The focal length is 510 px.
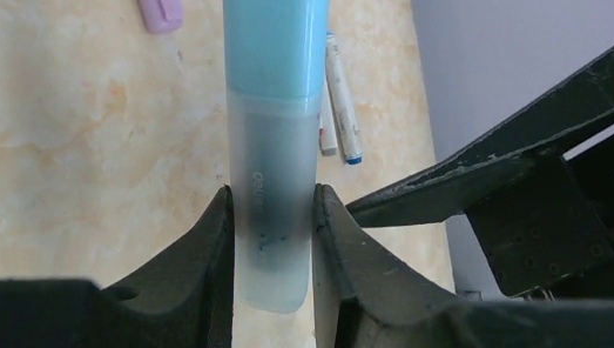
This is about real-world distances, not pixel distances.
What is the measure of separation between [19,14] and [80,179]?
3.44 inches

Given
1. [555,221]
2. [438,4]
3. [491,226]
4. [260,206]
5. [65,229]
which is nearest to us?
[260,206]

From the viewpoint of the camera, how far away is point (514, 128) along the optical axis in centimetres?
18.5

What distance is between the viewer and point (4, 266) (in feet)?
0.74

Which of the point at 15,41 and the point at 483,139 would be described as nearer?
the point at 483,139

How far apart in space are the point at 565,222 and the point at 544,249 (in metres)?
0.01

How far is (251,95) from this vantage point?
4.60 inches

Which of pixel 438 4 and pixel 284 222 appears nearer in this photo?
pixel 284 222

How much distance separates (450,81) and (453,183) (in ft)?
1.68

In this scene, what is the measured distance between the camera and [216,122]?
338 millimetres

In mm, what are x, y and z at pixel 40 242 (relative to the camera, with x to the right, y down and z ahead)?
(-129, 33, 241)

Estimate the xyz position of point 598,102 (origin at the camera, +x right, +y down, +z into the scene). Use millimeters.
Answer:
(99, -24, 176)

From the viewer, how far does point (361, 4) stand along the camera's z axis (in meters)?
0.51

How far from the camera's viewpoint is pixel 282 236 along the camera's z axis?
14.2 centimetres

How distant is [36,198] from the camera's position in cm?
24.0

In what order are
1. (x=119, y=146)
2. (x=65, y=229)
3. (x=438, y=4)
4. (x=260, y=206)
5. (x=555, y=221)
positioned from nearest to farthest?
1. (x=260, y=206)
2. (x=555, y=221)
3. (x=65, y=229)
4. (x=119, y=146)
5. (x=438, y=4)

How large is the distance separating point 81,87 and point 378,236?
1.055 ft

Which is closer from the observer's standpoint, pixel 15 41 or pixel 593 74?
pixel 593 74

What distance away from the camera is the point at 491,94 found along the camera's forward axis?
2.101 feet

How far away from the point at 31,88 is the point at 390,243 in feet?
1.22

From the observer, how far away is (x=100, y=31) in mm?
271

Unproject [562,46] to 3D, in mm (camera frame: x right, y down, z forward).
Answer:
(294, -147, 587)

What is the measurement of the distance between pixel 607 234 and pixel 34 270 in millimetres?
243
